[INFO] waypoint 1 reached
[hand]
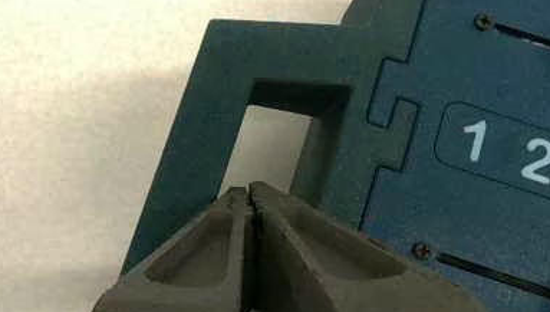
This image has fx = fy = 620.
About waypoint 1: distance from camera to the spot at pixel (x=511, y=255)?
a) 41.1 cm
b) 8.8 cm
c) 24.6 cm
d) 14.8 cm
d) 14.8 cm
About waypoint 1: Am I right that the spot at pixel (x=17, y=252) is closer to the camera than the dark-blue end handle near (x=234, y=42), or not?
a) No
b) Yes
a) No
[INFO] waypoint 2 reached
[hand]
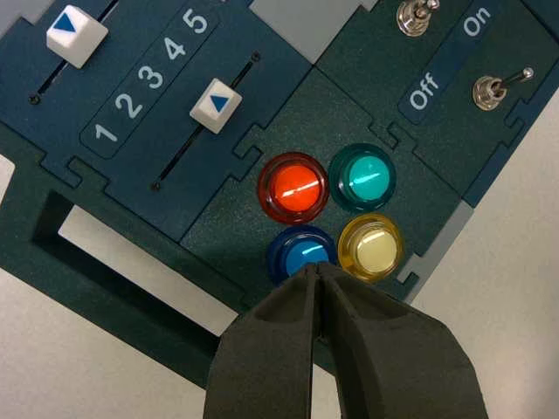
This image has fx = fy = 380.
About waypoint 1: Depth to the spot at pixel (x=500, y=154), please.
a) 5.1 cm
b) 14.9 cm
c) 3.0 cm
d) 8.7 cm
b) 14.9 cm
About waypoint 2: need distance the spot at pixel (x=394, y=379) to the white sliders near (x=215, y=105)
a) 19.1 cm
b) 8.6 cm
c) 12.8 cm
c) 12.8 cm
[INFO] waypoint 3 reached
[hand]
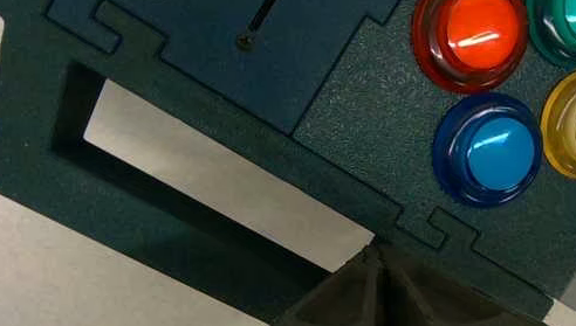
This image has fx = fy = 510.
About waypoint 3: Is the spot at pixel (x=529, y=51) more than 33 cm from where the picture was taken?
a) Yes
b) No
b) No
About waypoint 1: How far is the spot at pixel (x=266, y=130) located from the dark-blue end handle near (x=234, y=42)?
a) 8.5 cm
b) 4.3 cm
a) 8.5 cm
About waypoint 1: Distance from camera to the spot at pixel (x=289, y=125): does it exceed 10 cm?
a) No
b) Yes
b) Yes
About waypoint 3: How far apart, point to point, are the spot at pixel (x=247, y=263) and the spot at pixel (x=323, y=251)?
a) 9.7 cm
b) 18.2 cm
a) 9.7 cm
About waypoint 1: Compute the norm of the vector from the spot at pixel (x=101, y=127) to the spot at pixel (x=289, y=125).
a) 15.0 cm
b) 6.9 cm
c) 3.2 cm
b) 6.9 cm
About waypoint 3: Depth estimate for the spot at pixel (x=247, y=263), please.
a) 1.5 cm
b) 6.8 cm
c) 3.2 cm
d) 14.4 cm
d) 14.4 cm
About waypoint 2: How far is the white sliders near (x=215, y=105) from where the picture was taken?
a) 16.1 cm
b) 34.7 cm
a) 16.1 cm
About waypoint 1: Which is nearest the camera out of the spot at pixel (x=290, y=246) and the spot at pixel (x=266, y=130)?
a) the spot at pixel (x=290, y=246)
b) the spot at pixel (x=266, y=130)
a) the spot at pixel (x=290, y=246)
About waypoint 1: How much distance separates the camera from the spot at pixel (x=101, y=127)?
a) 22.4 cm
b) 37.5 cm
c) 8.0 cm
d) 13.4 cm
a) 22.4 cm
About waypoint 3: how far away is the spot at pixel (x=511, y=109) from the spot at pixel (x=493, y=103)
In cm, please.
0.5 cm.
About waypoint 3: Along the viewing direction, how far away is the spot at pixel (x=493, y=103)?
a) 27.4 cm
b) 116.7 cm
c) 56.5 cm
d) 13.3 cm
d) 13.3 cm
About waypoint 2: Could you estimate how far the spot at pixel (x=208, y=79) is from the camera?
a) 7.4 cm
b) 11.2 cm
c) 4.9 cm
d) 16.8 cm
d) 16.8 cm
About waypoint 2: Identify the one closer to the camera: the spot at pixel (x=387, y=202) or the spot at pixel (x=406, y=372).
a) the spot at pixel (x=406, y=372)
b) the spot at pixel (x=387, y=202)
a) the spot at pixel (x=406, y=372)
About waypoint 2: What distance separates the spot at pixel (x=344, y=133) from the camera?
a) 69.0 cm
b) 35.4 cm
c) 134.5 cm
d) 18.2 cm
d) 18.2 cm
